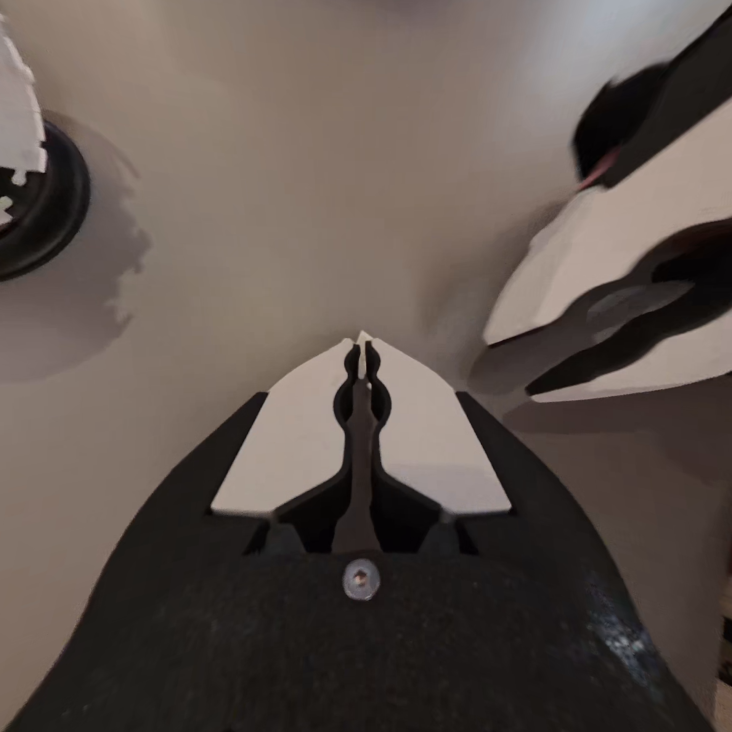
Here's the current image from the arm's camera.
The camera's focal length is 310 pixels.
### depth of the surface at (648, 604)
Give it in centimetres. Return JSON.
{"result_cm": 15.5}

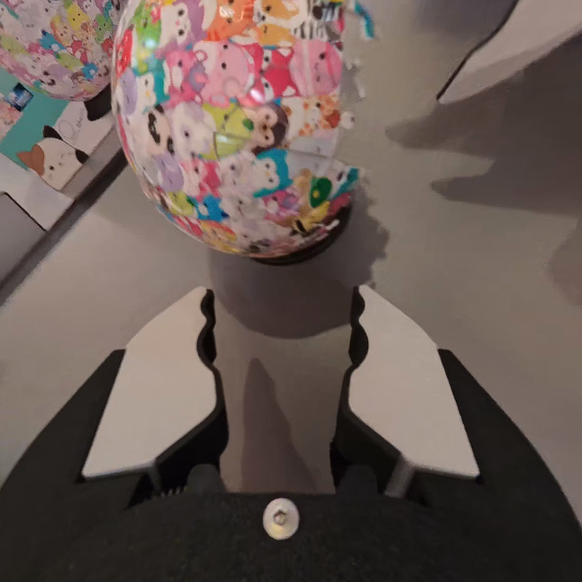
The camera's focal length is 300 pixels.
### depth of the surface at (390, 282)
Give it in centimetres. Return JSON.
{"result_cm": 18.8}

